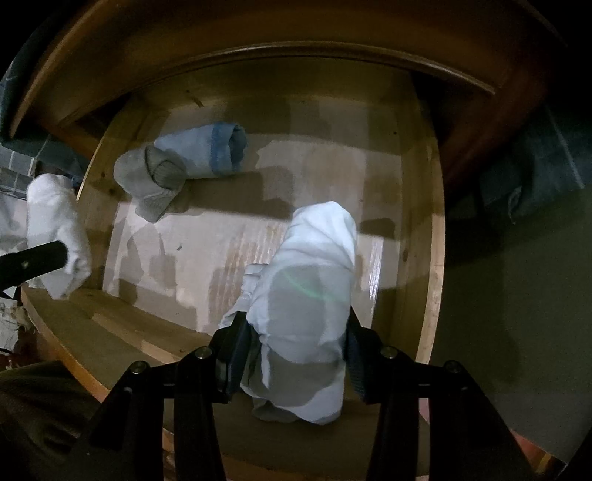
what is distance of the light blue roll at (207, 154) to the camera 0.181 metres
Which lies at a shorter distance from the camera: the drawer at (431, 237) or the grey roll at (152, 185)? The drawer
What distance is there between the grey roll at (152, 185) and the drawer at (431, 237)? 0.218 metres
Which object lies further away from the lens, point (382, 282) or point (342, 254)? Point (382, 282)
How much distance separates the camera from point (326, 109)? 0.222 metres
Give me the range from the camera to point (177, 261). 0.215 metres
Check whether the distance from the camera to point (366, 202) exceeds 0.3 metres. (Y/N) N
Point (366, 202) and the light blue roll at (207, 154): distance? 0.151 metres
